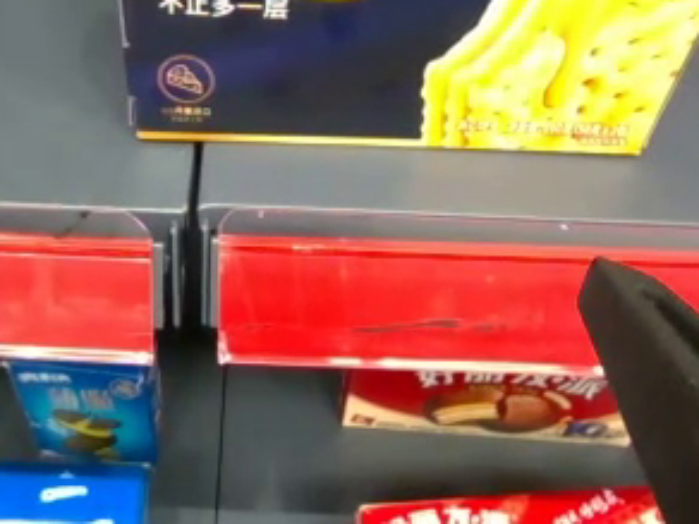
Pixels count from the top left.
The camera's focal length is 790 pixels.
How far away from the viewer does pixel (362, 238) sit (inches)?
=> 9.0 inches.
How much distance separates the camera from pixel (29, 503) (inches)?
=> That's 17.1 inches.
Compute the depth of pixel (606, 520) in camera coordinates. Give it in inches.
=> Estimated at 19.8 inches.
